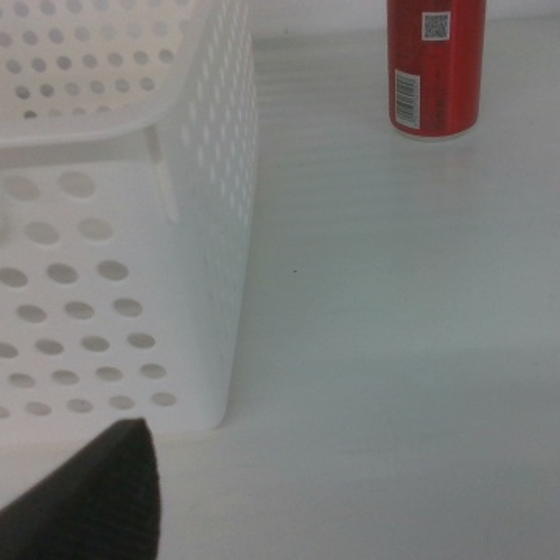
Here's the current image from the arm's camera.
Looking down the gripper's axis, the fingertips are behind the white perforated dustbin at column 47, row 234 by 94 millimetres.
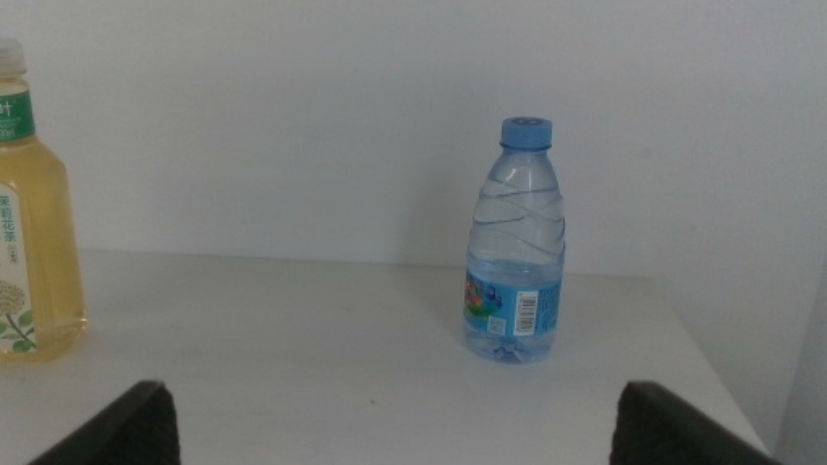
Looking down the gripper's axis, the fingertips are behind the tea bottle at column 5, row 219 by 320 millimetres.
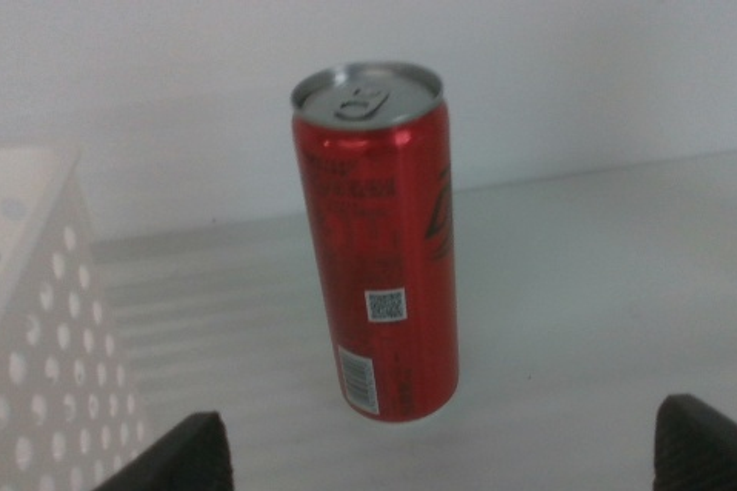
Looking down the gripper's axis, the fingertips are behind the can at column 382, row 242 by 126 millimetres.
